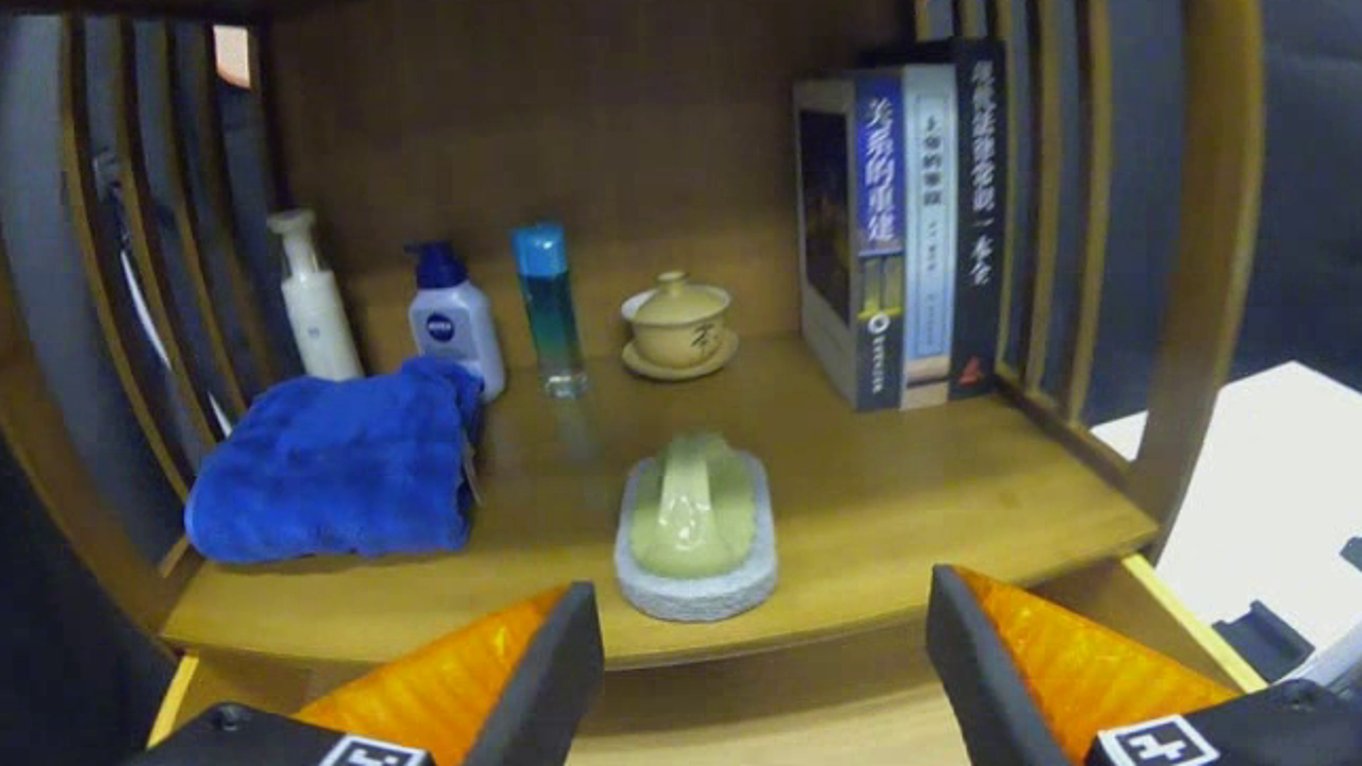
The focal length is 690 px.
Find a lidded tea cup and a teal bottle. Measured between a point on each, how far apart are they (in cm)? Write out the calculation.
Lidded tea cup: pixel (675, 329), depth ~ 51.1 cm
Teal bottle: pixel (544, 305), depth ~ 49.3 cm
Offset across the image ~ 9.8 cm
Depth offset = 51.1 - 49.3 = 1.8 cm
Straight-line distance = sqrt(offset across the image**2 + depth offset**2) = sqrt(9.8**2 + 1.8**2) = 10.0 cm
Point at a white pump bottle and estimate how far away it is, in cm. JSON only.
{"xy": [314, 297], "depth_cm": 44.1}
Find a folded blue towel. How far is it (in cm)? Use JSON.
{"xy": [341, 464], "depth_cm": 31.0}
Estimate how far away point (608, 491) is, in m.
0.390
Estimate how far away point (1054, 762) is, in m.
0.066
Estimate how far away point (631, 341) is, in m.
0.568
